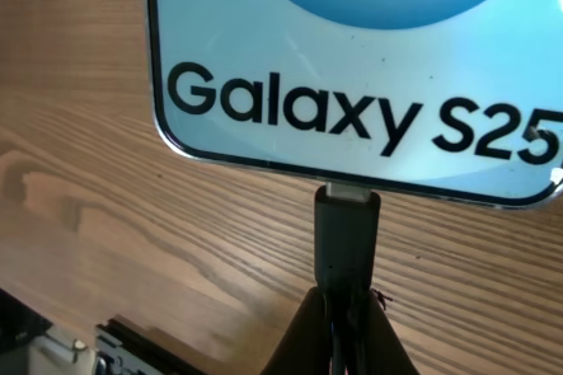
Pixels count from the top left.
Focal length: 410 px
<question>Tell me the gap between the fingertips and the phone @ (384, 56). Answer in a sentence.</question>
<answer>The gap from the gripper tips to the phone @ (384, 56) is around 0.060 m.</answer>
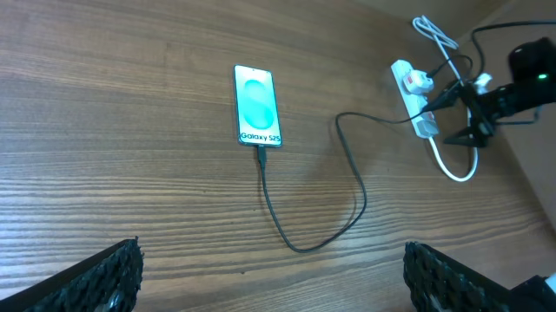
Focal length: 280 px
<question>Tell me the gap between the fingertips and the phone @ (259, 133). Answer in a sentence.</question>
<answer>The gap from the gripper tips to the phone @ (259, 133) is around 0.342 m.</answer>
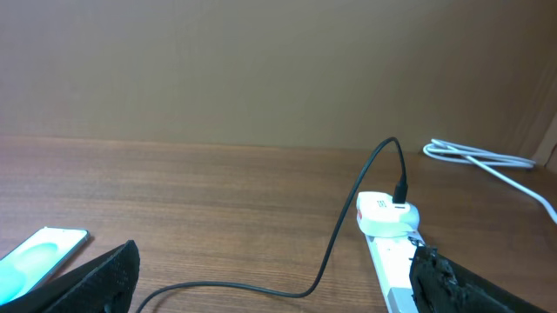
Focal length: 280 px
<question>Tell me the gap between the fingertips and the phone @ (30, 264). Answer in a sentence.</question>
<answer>The gap from the gripper tips to the phone @ (30, 264) is around 0.356 m.</answer>
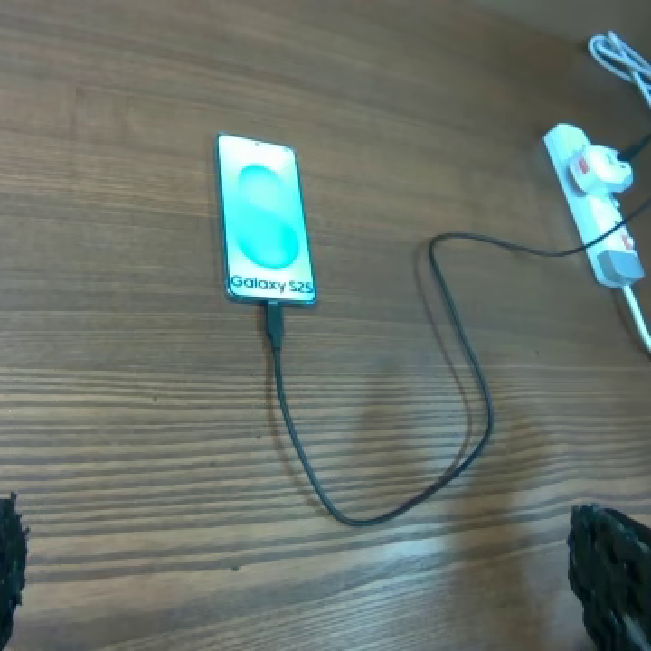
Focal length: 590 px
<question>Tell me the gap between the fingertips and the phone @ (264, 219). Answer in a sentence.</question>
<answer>The gap from the gripper tips to the phone @ (264, 219) is around 0.372 m.</answer>
